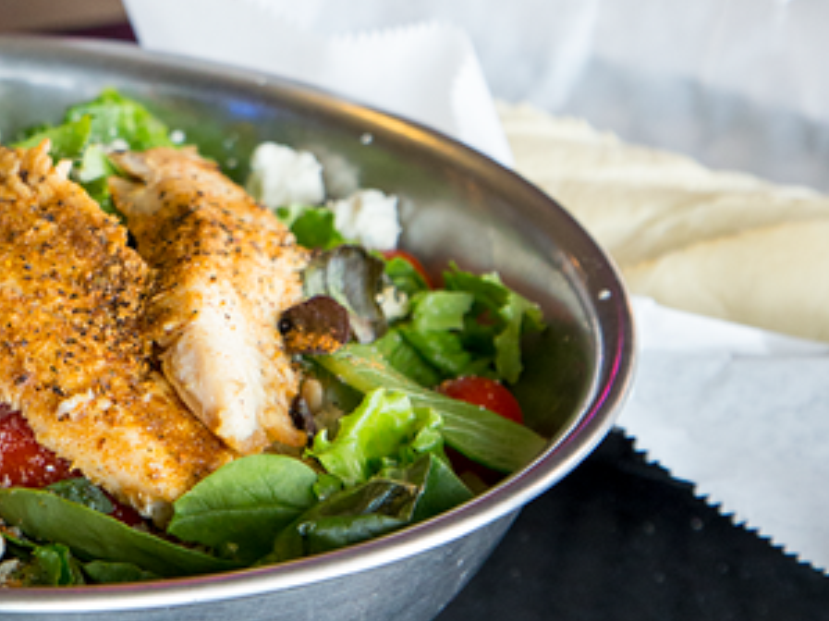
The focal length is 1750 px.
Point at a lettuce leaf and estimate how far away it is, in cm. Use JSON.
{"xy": [372, 508], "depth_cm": 33.8}
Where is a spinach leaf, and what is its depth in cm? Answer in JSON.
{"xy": [95, 533], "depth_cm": 34.2}
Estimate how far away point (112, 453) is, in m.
0.349
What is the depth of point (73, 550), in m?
0.347
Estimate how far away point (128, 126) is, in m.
0.467
